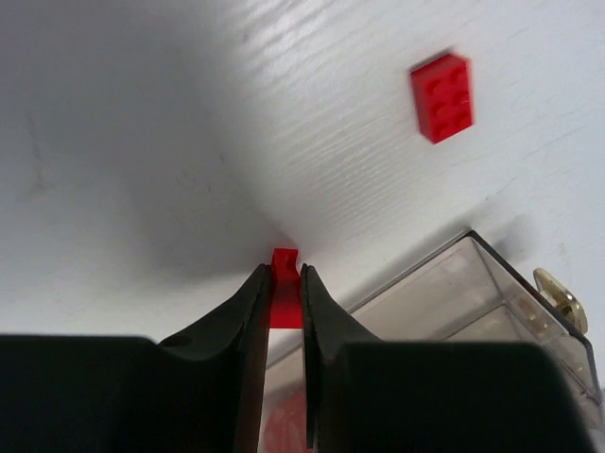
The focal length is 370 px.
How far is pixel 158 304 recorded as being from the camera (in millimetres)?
151

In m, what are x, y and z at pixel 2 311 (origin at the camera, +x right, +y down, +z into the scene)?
(-0.109, 0.029, 0.133)

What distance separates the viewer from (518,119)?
5.60 inches

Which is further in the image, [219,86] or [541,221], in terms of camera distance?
[541,221]

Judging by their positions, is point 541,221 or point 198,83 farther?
point 541,221

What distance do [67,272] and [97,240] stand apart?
0.018 m

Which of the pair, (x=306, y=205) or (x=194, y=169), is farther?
(x=306, y=205)

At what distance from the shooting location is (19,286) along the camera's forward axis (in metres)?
0.128

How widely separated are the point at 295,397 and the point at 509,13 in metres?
0.208

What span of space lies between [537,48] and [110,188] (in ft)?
0.490

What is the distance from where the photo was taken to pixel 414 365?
0.108 ft

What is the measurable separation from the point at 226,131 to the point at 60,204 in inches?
2.23

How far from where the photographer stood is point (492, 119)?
0.139m

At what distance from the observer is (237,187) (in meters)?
0.128

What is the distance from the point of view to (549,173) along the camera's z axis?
0.546 ft

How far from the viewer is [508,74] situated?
0.128m

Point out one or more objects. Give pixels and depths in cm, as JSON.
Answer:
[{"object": "flat red brick", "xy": [442, 97], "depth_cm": 11.8}]

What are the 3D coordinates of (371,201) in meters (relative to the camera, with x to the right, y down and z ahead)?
(0.028, -0.012, 0.148)
